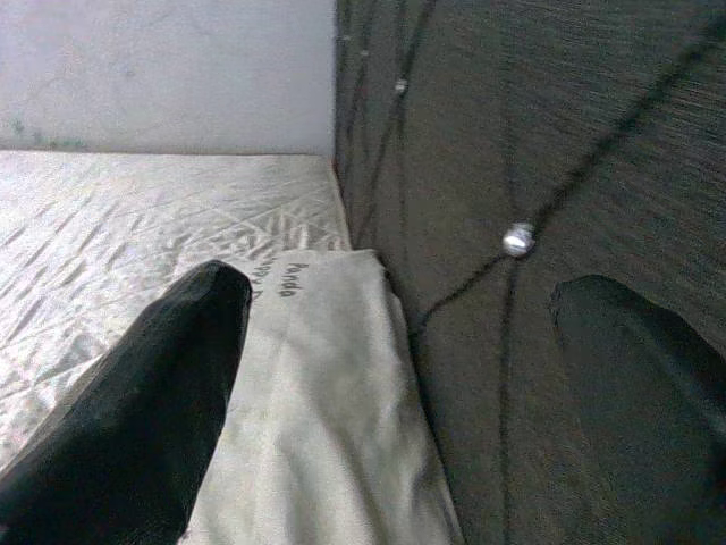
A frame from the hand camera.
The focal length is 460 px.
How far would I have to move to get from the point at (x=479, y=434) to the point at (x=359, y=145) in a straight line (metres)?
0.580 m.
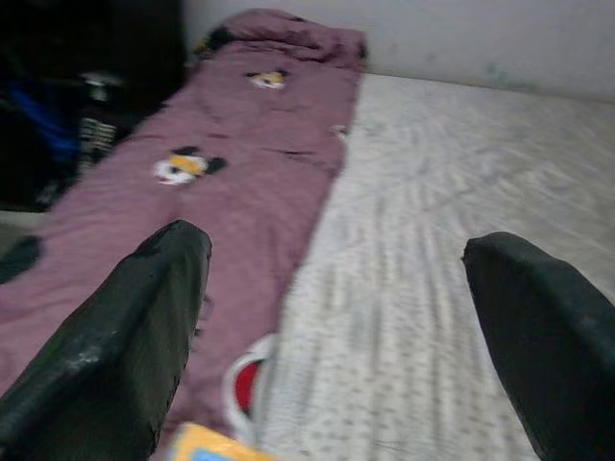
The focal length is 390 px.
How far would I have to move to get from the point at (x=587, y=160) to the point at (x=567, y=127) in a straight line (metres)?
0.176 m.
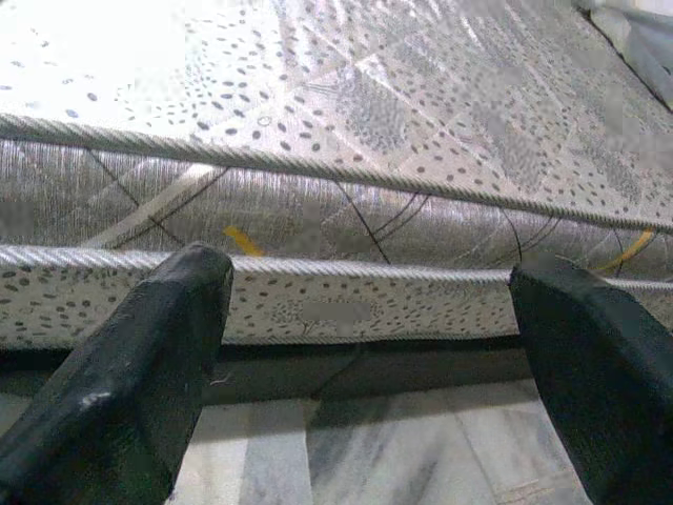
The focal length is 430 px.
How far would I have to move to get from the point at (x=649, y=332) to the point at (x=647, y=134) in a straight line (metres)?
0.683 m.
